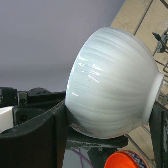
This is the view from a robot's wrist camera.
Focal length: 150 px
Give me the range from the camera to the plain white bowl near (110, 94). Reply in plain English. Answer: The camera is 11.3 cm from the plain white bowl near (110, 94).
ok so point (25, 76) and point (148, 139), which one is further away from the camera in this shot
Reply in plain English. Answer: Point (25, 76) is the farther one.
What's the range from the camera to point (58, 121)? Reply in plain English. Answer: 10.8 cm or so.
